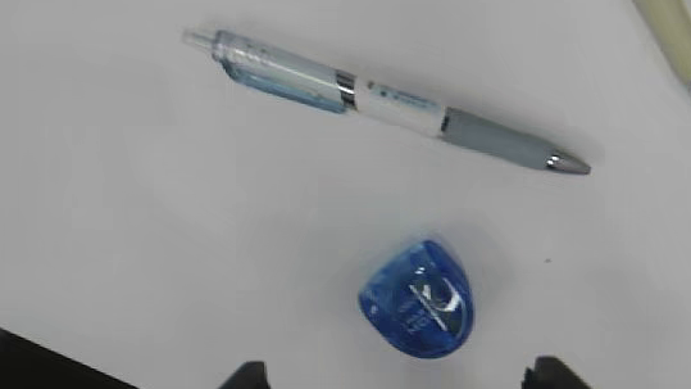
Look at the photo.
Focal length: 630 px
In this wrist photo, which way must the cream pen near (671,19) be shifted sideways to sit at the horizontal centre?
left
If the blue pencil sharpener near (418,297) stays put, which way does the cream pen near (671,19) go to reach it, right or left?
left
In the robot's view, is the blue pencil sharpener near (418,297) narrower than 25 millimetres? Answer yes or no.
no
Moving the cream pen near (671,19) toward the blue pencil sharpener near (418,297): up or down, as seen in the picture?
down
